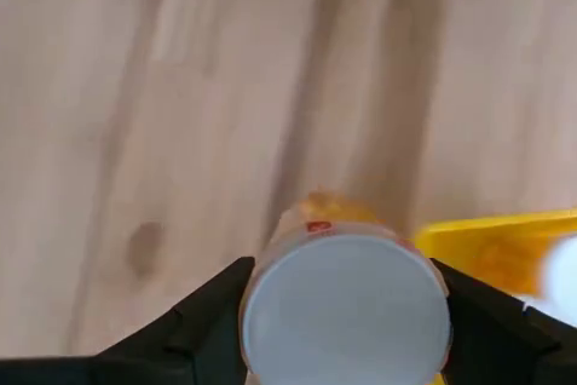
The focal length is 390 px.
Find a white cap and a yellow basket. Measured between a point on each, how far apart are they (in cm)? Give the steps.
White cap: at (345, 317), depth ≈ 8.2 cm
Yellow basket: at (450, 241), depth ≈ 19.1 cm
Gap in the image plane ≈ 6.2 cm
Depth gap = 19.1 - 8.2 = 10.9 cm
Distance = √(gap in the image plane² + depth gap²) = √(6.2² + 10.9²) = 12.5 cm
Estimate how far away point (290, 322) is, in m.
0.082
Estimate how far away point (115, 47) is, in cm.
22.7
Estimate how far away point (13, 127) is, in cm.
21.8
